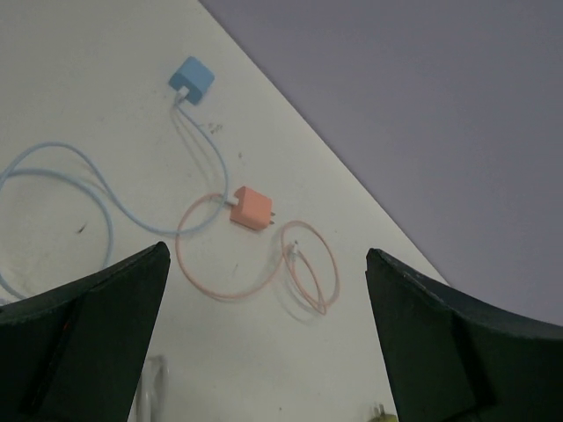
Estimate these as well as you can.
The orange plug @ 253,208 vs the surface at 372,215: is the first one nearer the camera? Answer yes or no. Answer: yes
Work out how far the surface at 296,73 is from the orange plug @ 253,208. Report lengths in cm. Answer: 26.1 cm
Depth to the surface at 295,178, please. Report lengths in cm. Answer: 52.9 cm
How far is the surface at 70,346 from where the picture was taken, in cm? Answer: 8.1 cm
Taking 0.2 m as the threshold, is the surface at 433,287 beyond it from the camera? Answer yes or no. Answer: no
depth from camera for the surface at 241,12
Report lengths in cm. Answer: 51.2 cm
